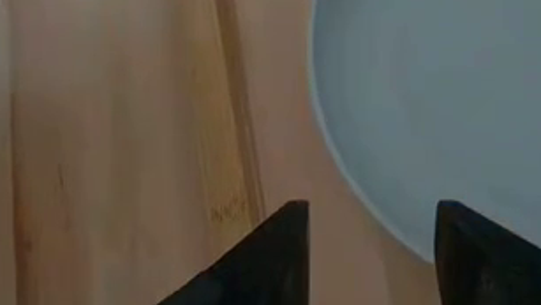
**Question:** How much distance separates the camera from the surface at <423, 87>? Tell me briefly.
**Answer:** It's about 22.4cm away.

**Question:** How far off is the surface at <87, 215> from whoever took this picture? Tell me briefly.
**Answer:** Somewhere near 28.6cm.

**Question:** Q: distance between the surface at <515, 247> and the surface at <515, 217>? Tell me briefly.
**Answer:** Around 13.2cm.

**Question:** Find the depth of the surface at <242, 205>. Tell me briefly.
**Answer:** About 25.2cm from the camera.

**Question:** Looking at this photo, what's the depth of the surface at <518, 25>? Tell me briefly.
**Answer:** 21.7cm from the camera.

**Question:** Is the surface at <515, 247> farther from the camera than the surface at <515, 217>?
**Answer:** no

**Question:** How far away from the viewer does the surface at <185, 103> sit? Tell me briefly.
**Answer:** 27.5cm.

